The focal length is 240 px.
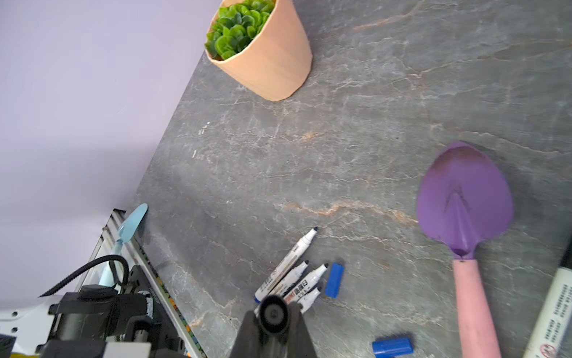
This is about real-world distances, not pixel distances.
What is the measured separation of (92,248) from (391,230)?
2.459 feet

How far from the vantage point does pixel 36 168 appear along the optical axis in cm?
49.6

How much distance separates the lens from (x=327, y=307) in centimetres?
28.4

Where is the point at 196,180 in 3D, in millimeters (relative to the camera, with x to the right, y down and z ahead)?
(-182, 3, 484)

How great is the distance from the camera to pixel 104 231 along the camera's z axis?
0.631 metres

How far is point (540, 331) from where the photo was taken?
0.623 ft

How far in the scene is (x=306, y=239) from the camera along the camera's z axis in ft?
1.015

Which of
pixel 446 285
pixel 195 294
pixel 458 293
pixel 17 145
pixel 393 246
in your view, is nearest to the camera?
pixel 458 293

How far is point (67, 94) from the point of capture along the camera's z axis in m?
0.490

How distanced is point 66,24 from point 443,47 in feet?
2.120

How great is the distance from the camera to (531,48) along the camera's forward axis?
0.258 m

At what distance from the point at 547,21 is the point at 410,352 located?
326 mm

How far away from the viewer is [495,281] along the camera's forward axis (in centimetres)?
21.9

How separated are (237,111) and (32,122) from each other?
1.380ft

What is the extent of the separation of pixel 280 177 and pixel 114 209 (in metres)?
0.538

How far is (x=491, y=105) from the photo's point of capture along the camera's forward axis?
0.260m

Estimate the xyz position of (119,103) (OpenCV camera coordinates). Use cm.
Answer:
(-39.4, -16.7, 55.7)

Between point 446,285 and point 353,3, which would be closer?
point 446,285

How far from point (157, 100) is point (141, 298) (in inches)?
17.27

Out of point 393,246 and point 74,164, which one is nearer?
point 393,246

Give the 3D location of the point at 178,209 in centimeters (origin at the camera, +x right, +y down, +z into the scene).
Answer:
(-22.1, 5.8, 48.8)

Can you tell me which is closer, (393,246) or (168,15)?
(393,246)

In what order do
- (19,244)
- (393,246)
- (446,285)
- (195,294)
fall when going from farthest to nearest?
1. (19,244)
2. (195,294)
3. (393,246)
4. (446,285)
